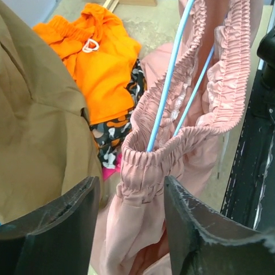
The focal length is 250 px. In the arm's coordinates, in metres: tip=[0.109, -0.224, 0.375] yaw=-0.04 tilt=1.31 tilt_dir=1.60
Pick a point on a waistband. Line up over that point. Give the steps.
Waistband: at (150, 156)
Spot straight below the gripper: (138, 189)
Gap right in the image ~ 0.010 m
Gap up in the image ~ 0.018 m
Image right, in the arm's axes = (cos(yaw), sin(yaw)) = (cos(-0.04), sin(-0.04)) = (0.999, -0.040)
Image up, in the arm's axes = (-sin(yaw), cos(yaw)) = (0.040, 0.999)
Move = gap right * image right + gap up * image up = 0.010 * (0.999, -0.040) + 0.018 * (0.040, 0.999) = (0.011, 0.018) m
Target = tip + move = (0.109, -0.224) + (0.011, 0.018) = (0.120, -0.206) m
Distance to move = sqrt(0.011**2 + 0.018**2) = 0.021 m
Lined up to begin with (within 0.02 m)? 0.021 >= 0.02, so no
